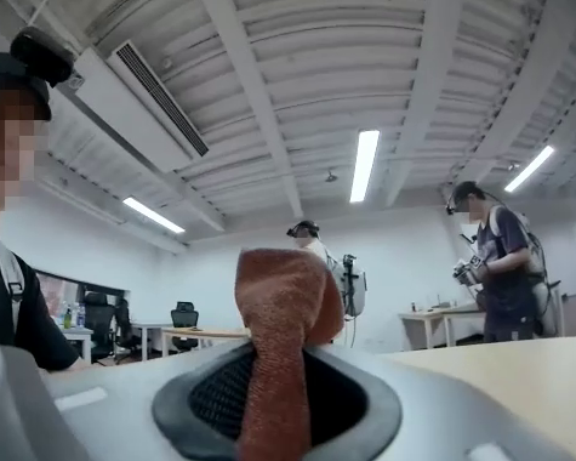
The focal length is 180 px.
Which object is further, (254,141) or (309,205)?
(309,205)

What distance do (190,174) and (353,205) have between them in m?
2.99

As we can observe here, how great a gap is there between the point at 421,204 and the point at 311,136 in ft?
8.54

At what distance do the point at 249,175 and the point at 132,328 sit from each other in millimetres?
3522

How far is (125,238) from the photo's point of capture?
326.6 cm

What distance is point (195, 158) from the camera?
212.5cm

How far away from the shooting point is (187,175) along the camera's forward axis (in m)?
2.72

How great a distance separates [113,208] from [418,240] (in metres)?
5.73

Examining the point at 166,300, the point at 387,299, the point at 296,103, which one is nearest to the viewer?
the point at 296,103

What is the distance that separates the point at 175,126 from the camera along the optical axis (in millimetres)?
1725

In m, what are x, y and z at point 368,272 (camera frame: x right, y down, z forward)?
(1.405, 0.710, 3.007)

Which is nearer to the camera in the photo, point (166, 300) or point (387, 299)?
point (387, 299)

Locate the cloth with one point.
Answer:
[280,305]

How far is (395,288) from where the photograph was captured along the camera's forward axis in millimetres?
2780

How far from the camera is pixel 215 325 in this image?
3.27 meters

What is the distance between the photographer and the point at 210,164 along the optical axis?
2.58 m

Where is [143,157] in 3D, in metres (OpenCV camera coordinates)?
(-1.913, -1.037, 2.002)

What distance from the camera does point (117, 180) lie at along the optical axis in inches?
94.98
